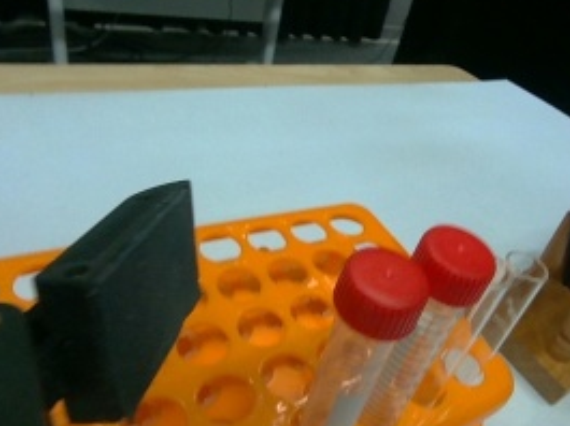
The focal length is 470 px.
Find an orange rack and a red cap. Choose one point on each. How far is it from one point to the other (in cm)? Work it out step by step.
Orange rack: at (224, 394), depth ≈ 15.7 cm
Red cap: at (379, 289), depth ≈ 10.4 cm
Gap across the image ≈ 6.6 cm
Depth gap = 15.7 - 10.4 = 5.3 cm
Total distance = √(gap across the image² + depth gap²) = √(6.6² + 5.3²) = 8.5 cm
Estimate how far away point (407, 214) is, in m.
0.35
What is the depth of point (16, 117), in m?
0.33
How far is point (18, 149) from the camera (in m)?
0.30
